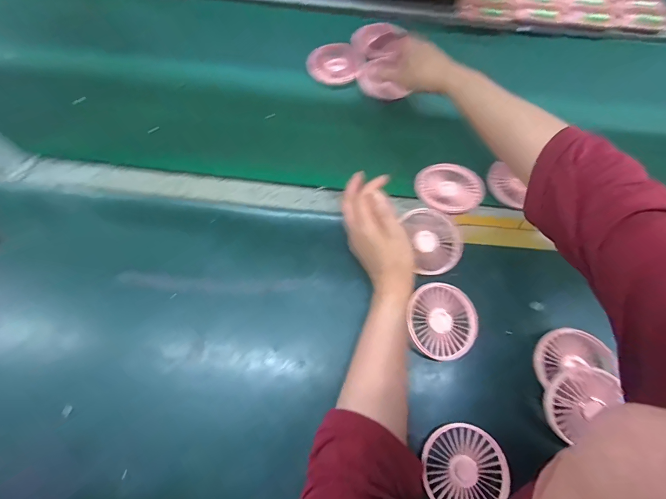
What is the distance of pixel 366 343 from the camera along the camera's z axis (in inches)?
14.29

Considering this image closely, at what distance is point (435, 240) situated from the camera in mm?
440

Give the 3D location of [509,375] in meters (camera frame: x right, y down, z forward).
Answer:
(0.213, 0.152, 0.399)

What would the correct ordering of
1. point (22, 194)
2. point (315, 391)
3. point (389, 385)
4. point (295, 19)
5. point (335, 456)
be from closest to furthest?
point (335, 456)
point (389, 385)
point (315, 391)
point (22, 194)
point (295, 19)

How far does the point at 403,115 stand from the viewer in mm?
554

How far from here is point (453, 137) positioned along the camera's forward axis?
550 millimetres

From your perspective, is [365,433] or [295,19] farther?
[295,19]

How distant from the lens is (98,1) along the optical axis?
0.626 meters

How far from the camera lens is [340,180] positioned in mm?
610

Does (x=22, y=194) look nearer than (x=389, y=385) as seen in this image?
No

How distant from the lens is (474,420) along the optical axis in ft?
1.282

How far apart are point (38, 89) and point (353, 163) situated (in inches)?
21.30

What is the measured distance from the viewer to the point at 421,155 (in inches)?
22.92

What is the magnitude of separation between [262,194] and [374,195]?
0.560ft

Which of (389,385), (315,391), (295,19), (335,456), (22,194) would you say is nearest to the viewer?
(335,456)

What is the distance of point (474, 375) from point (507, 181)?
275 millimetres

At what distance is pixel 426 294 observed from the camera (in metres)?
0.403

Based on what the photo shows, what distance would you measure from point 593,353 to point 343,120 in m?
0.484

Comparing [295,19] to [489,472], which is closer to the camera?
[489,472]

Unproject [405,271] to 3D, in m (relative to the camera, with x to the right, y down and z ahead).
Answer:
(0.081, 0.024, 0.369)

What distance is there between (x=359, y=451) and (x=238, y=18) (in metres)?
0.735

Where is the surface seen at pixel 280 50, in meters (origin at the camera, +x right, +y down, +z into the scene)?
(-0.099, -0.375, 0.623)

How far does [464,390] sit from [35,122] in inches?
29.37
